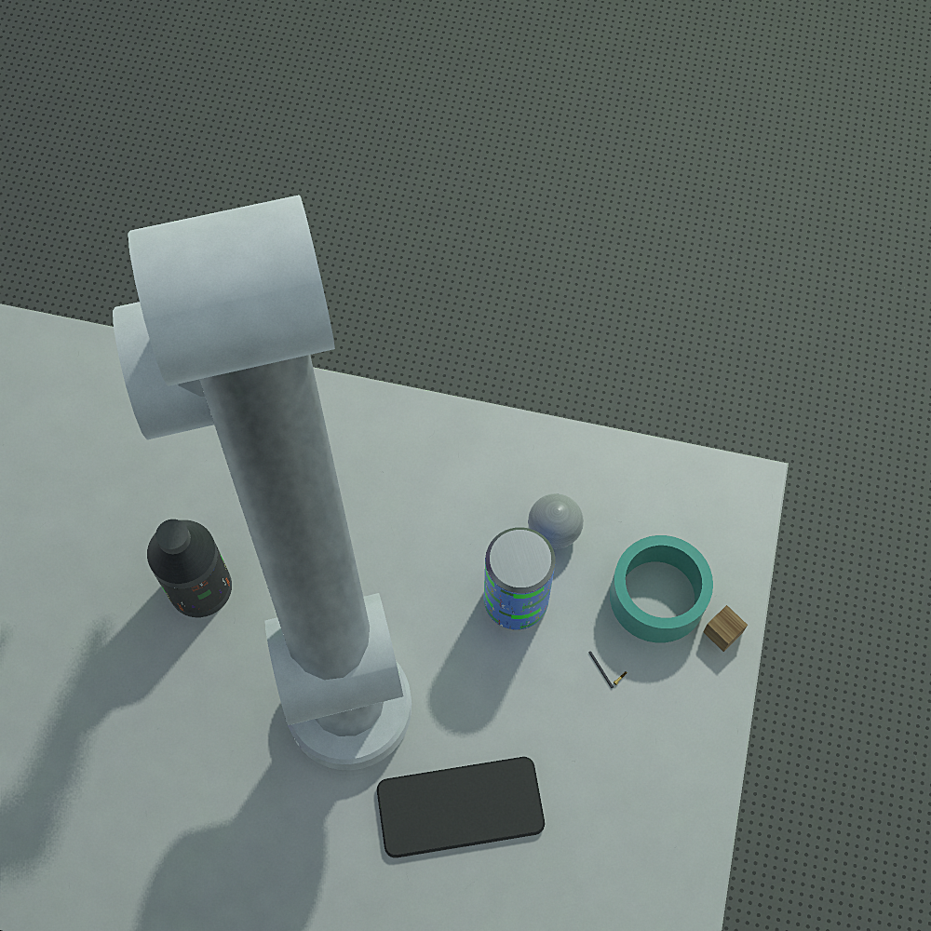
The estimated depth of the bottle at pixel 189,567 from the camera is 1.3 m.
The ball at pixel 557,519 lies at roughly 1.4 m from the camera.
From the phone at pixel 460,807 to the surface at 155,344 it is 0.7 m.
The camera sees the phone at pixel 460,807 at a depth of 1.3 m.
The straight-line distance between the ball at pixel 557,519 and the bottle at pixel 189,567 is 0.4 m.
The range from the camera to the surface at 455,869 is 1.3 m.
